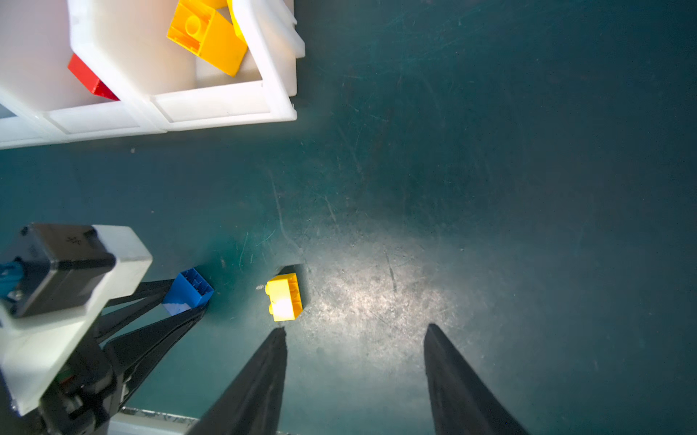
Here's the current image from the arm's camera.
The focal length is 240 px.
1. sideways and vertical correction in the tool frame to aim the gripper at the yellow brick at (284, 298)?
Left 5.2 cm / down 6.9 cm
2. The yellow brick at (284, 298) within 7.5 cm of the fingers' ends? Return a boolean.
False
